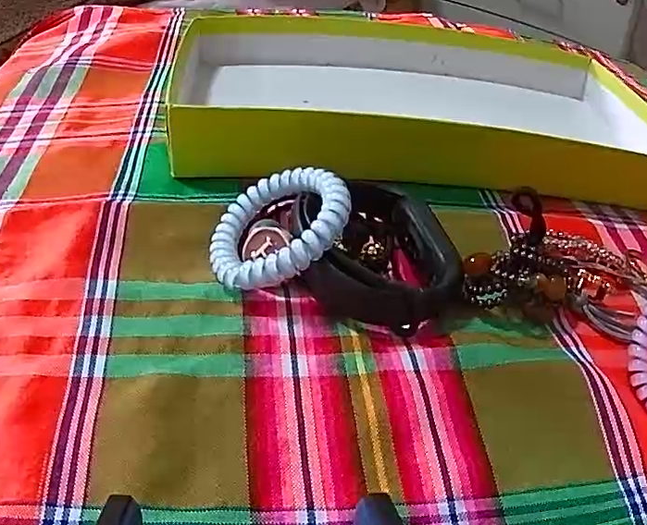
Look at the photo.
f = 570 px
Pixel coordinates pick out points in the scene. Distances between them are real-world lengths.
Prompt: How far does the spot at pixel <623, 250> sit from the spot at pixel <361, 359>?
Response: It's about 15.0 centimetres.

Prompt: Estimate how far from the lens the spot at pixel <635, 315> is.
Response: Approximately 20.3 centimetres.

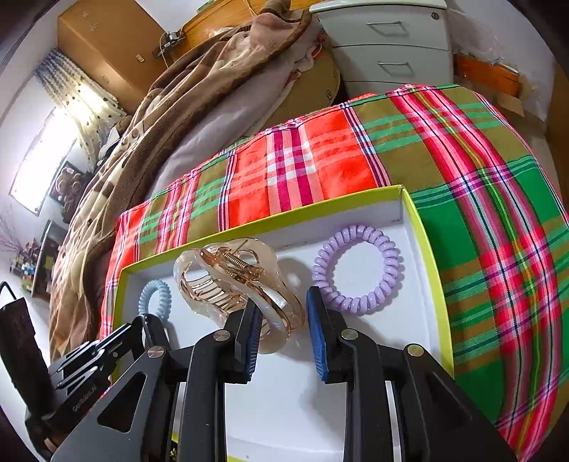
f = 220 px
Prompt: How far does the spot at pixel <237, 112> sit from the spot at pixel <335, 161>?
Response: It's about 36.2 centimetres.

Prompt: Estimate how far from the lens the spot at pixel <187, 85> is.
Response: Approximately 67.4 centimetres.

